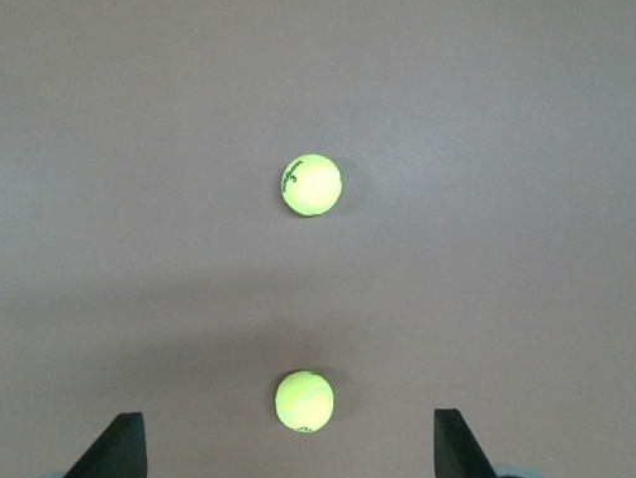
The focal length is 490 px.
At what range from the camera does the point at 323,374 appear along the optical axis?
59.9 centimetres

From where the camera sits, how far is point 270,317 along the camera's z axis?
59.4 centimetres

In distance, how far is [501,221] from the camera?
1.930 feet

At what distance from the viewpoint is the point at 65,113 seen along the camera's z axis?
1.886ft

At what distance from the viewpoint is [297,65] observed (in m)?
0.573

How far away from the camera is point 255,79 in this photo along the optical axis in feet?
1.883

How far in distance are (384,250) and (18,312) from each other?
0.448m

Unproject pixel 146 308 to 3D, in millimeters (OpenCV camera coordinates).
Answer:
(-207, 84, 591)

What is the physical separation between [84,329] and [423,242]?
423 millimetres

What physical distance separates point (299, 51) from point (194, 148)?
0.168m

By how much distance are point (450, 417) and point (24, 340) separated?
605 mm

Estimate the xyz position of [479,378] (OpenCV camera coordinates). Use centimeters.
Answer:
(19.9, 17.2, 60.2)

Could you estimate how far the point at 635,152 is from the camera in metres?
0.583

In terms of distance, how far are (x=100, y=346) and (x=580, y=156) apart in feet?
2.046

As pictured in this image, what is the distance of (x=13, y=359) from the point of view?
0.594 metres

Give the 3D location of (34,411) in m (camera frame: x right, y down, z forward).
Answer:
(-0.347, 0.211, 0.598)

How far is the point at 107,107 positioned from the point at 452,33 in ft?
1.361

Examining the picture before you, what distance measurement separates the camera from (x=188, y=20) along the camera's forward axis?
22.39 inches
